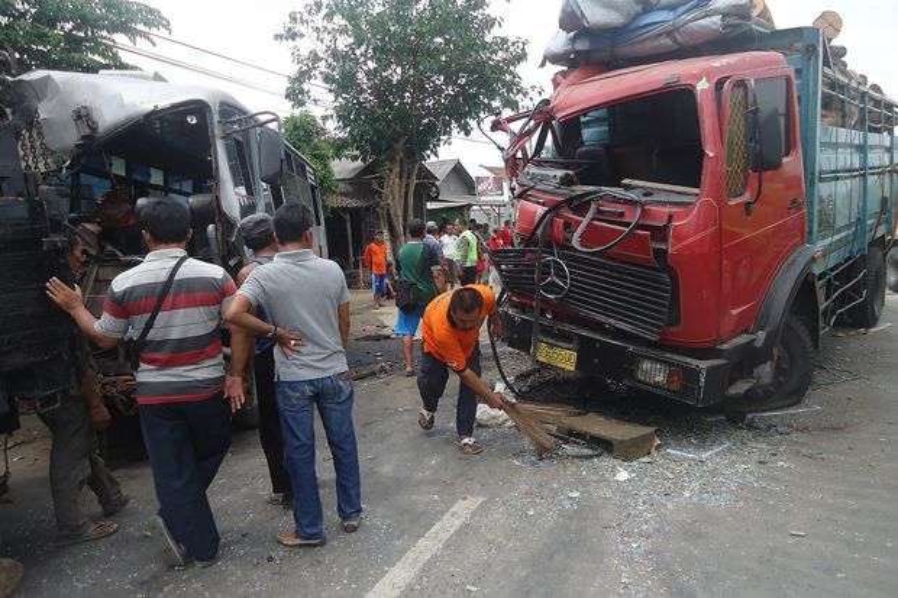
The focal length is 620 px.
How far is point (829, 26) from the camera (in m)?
5.738
